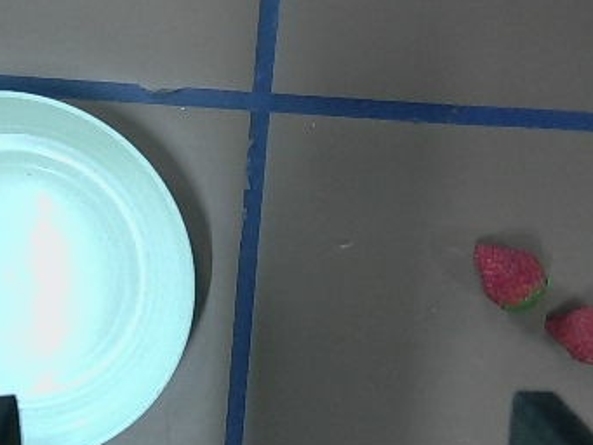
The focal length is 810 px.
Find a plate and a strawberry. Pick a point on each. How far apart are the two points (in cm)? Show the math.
Plate: pixel (4, 251), depth ≈ 43.4 cm
Strawberry: pixel (513, 278), depth ≈ 40.4 cm
Gap across the image ≈ 26.1 cm
Depth gap = 43.4 − 40.4 = 3.0 cm
Distance = √(gap across the image² + depth gap²) = √(26.1² + 3.0²) = 26.3 cm
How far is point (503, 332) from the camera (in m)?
0.437
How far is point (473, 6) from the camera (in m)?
0.408
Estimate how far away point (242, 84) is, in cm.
41.9
